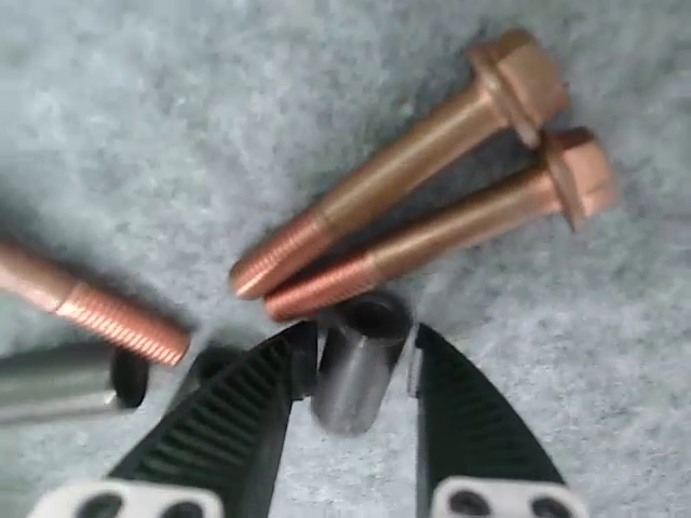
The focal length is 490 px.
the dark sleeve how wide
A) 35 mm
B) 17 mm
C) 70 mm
B

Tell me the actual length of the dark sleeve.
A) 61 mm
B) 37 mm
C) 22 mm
B

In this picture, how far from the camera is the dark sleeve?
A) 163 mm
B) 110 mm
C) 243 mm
B

